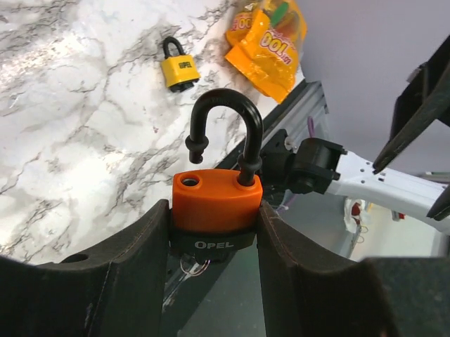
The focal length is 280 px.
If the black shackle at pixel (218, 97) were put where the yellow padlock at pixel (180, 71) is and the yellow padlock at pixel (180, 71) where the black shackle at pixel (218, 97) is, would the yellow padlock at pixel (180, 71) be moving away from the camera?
No
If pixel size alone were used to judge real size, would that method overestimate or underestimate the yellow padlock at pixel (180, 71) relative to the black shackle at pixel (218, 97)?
Underestimate
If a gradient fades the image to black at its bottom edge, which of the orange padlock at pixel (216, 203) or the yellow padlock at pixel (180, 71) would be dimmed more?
The orange padlock
